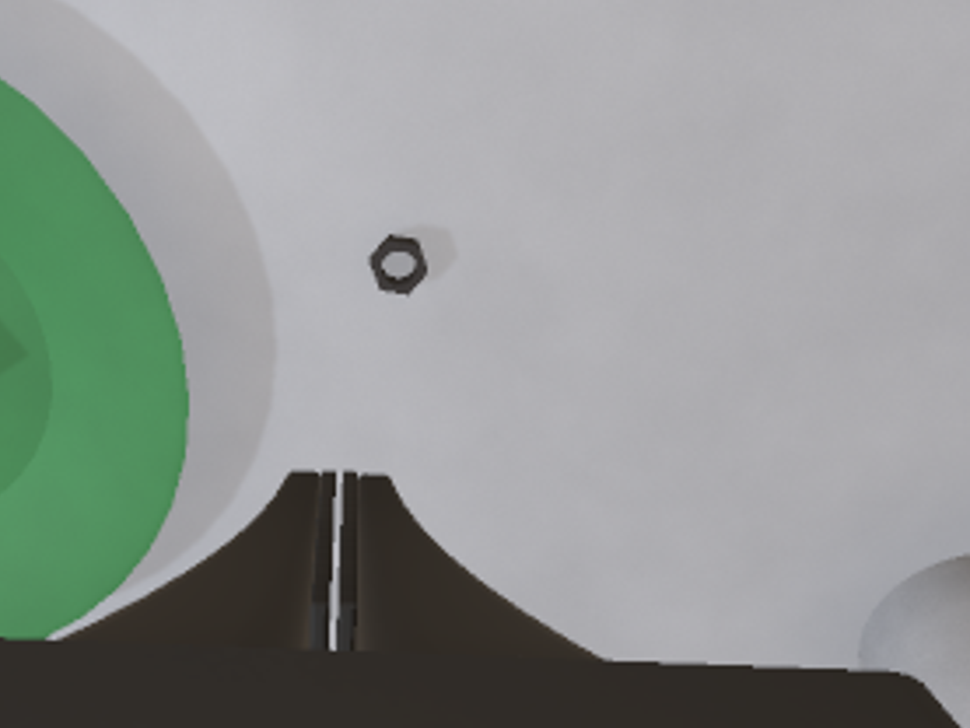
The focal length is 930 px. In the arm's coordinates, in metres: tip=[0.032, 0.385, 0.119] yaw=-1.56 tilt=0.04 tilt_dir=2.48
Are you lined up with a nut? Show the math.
Nut: at (397, 281)
Where the gripper would land: (360, 264)
Gap right in the image ≈ 0.009 m
Gap up in the image ≈ -0.003 m
Image right, in the arm's axes = (cos(yaw), sin(yaw)) = (cos(-1.56), sin(-1.56)) = (0.011, -1.000)
Image up, in the arm's axes = (-sin(yaw), cos(yaw)) = (1.000, 0.011)
Move = gap right × image right + gap up × image up = 0.009 × (0.011, -1.000) + (-0.003) × (1.000, 0.011) = (-0.003, -0.009) m
New position = tip + move = (0.032, 0.385) + (-0.003, -0.009) = (0.029, 0.376) m
Distance to move = √((-0.003)² + (-0.009)²) = 0.009 m
Lined up (within 0.02 m)? 0.009 < 0.02, so yes
